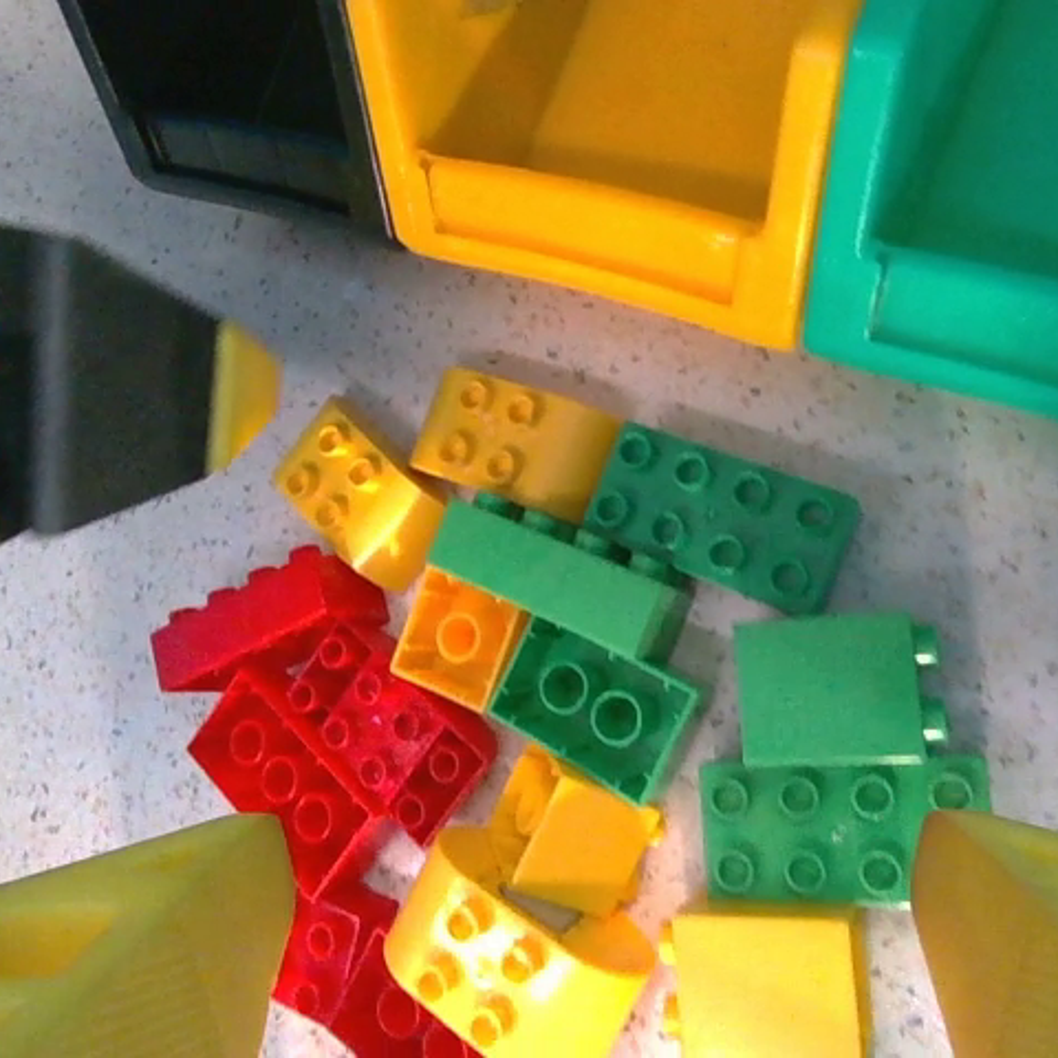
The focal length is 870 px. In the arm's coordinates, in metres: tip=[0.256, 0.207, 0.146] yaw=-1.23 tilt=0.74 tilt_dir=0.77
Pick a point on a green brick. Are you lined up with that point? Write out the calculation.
Green brick: pixel (825, 827)
Spot straight below the gripper: (776, 783)
Error right in the image ≈ 0.010 m
Error up in the image ≈ -0.010 m
Image right, in the arm's axes = (cos(yaw), sin(yaw)) = (cos(-1.23), sin(-1.23)) = (0.334, -0.942)
Image up, in the arm's axes = (-sin(yaw), cos(yaw)) = (0.942, 0.334)
Move = error right × image right + error up × image up = 0.010 × (0.334, -0.942) + (-0.010) × (0.942, 0.334) = (-0.006, -0.013) m
Target = tip + move = (0.256, 0.207) + (-0.006, -0.013) = (0.250, 0.194) m
Distance to move = √((-0.006)² + (-0.013)²) = 0.014 m
Lined up (within 0.02 m)? 0.014 < 0.02, so yes
